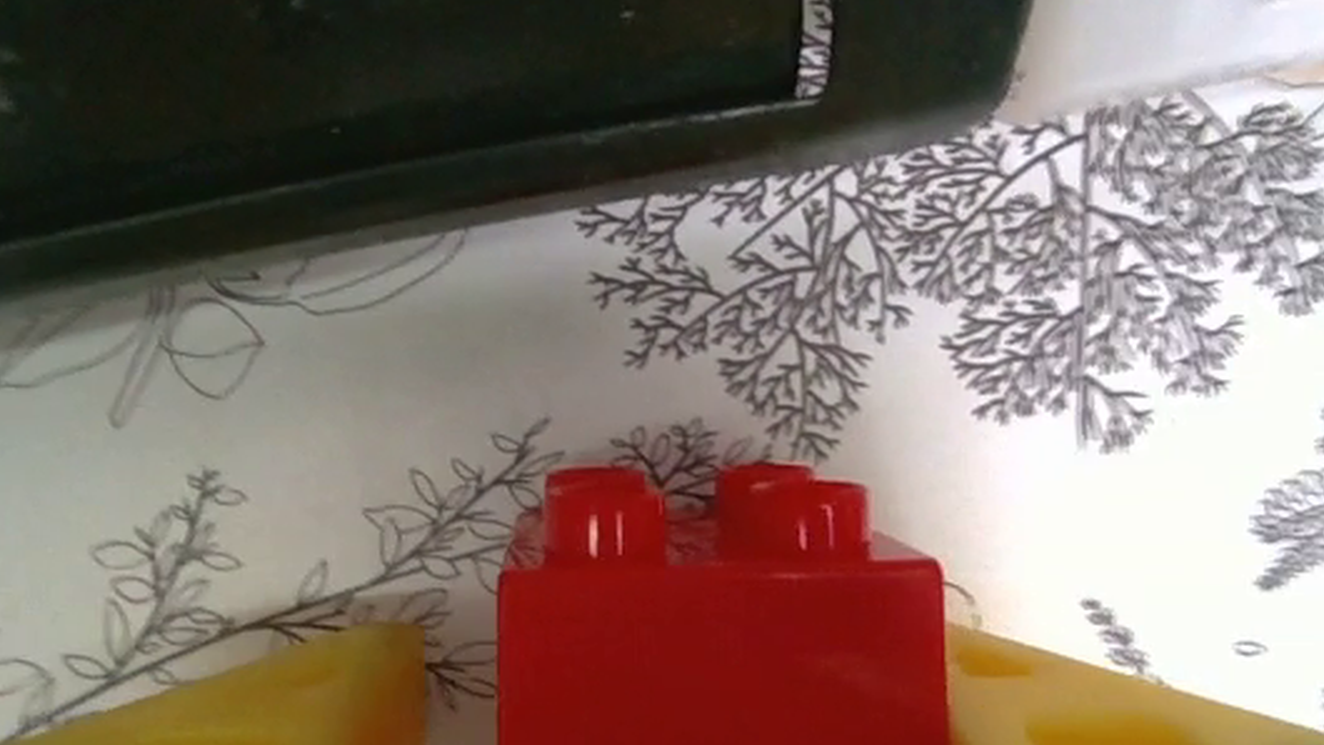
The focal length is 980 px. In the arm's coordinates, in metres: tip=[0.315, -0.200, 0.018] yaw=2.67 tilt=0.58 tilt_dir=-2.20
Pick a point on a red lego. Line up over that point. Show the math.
Red lego: pixel (720, 693)
Spot straight below the gripper: (651, 662)
Gap right in the image ~ 0.003 m
Gap up in the image ~ 0.004 m
Image right, in the arm's axes = (cos(yaw), sin(yaw)) = (cos(2.67), sin(2.67)) = (-0.891, 0.454)
Image up, in the arm's axes = (-sin(yaw), cos(yaw)) = (-0.454, -0.891)
Move = gap right * image right + gap up * image up = 0.003 * (-0.891, 0.454) + 0.004 * (-0.454, -0.891) = (-0.004, -0.002) m
New position = tip + move = (0.315, -0.200) + (-0.004, -0.002) = (0.311, -0.202) m
Length of the move = sqrt((-0.004)**2 + (-0.002)**2) = 0.004 m
Lined up already (within 0.02 m)? 0.004 < 0.02, so yes
